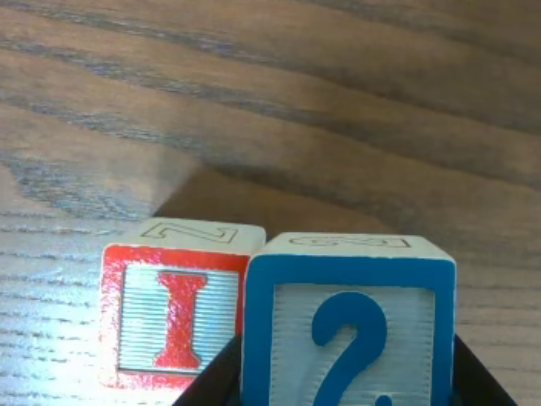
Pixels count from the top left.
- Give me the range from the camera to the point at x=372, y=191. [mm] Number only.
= 128
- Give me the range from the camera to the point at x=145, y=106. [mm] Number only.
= 128
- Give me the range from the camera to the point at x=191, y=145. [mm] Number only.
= 129
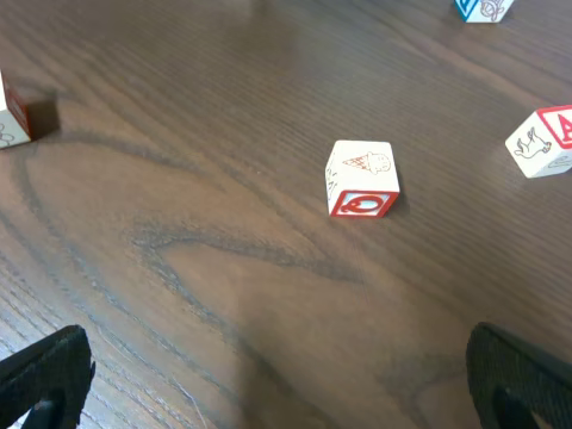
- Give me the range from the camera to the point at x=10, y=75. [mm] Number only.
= 232
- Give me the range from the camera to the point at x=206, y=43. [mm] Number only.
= 264
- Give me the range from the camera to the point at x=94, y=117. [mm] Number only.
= 225
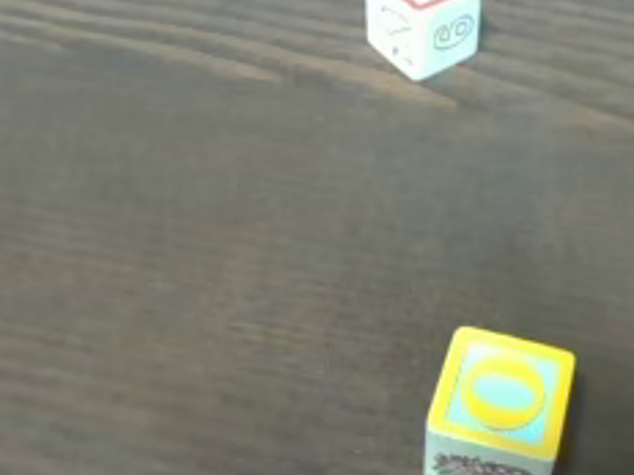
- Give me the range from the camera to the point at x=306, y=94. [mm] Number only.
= 313
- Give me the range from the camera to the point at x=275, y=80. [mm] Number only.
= 318
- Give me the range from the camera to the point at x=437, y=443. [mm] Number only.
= 200
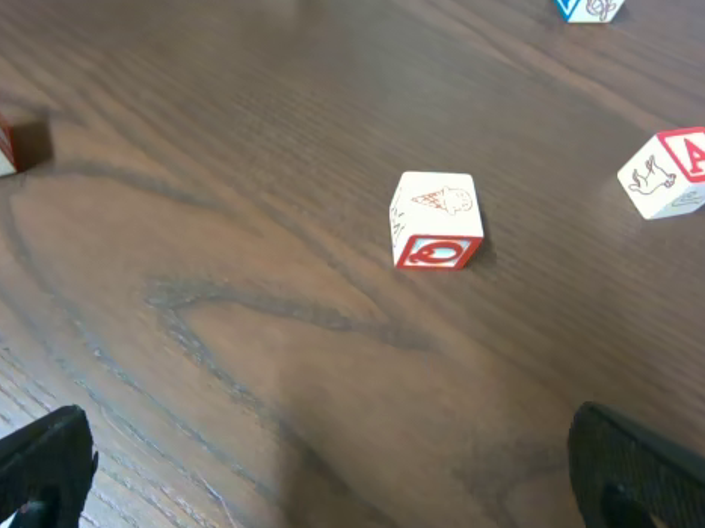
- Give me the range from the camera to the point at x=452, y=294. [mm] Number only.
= 211
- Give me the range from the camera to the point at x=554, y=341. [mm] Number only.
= 208
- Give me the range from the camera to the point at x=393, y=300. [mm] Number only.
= 206
